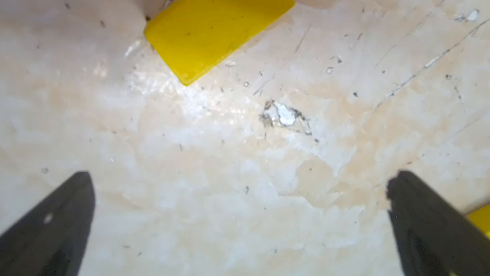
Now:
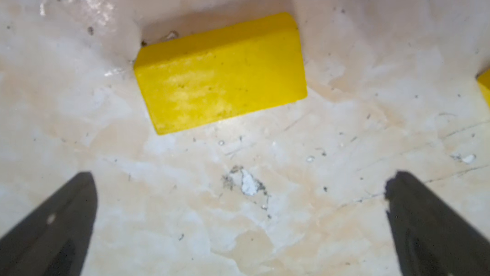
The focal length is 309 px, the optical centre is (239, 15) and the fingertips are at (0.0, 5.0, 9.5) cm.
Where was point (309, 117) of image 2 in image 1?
[312, 31]
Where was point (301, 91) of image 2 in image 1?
[289, 2]
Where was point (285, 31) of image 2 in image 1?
out of view
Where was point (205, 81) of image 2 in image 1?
[205, 22]
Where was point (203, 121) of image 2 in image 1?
[218, 59]
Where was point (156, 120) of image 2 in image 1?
[179, 73]
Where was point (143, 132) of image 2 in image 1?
[177, 98]
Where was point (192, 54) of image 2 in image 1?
[185, 2]
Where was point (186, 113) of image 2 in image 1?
[201, 57]
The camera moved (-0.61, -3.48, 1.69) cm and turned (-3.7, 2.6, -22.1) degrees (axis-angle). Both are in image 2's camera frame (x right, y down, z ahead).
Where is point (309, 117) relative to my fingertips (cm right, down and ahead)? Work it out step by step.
Match in image 1: (312, 31)
Lens distortion: small
Without the rotation = (312, 31) rotated by (3.7, -2.6, 22.1) degrees = (290, 35)
Disparity in y = 35 - 117 = -82 px
Pixels from centre = 35 - 15 = 20 px
Depth = (focal length · move down - pixels from centre · move ahead) / disparity = (309 · (-3.48) - 20 · 1.69) / (-82) = (-1075.32 - 33.8) / (-82) = -1109.12 / (-82) = 13.5 cm
Right of the camera ≈ 3.0 cm
Down from the camera ≈ 4.2 cm
Offset = (right, down, depth) - fingertips = (3.0, 4.2, 13.5) - (0.0, 5.0, 9.5) = (3.0, -0.8, 4.0) cm
Would the fingertips close on that exact spot? no
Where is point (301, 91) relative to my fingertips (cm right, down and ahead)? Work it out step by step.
Match in image 1: (289, 2)
Lens distortion: small
Without the rotation = (289, 2) rotated by (3.7, -2.6, 22.1) degrees = (280, 0)
Disparity in y = 0 - 91 = -91 px
Pixels from centre = 0 - 15 = -15 px
Depth = (focal length · move down - pixels from centre · move ahead) / disparity = (309 · (-3.48) - (-15) · 1.69) / (-91) = (-1075.32 - (-25.35)) / (-91) = -1049.97 / (-91) = 11.5 cm
Right of the camera = (x - centre x) · depth / focal length = (301 - 239) · 11.5 / 309 = 2.3 cm
Down from the camera = (y - centre y) · depth / focal length = (91 - 15) · 11.5 / 309 = 2.8 cm
Offset = (right, down, depth) - fingertips = (2.3, 2.8, 11.5) - (0.0, 5.0, 9.5) = (2.3, -2.2, 2.0) cm
Would the fingertips close on that exact spot? no
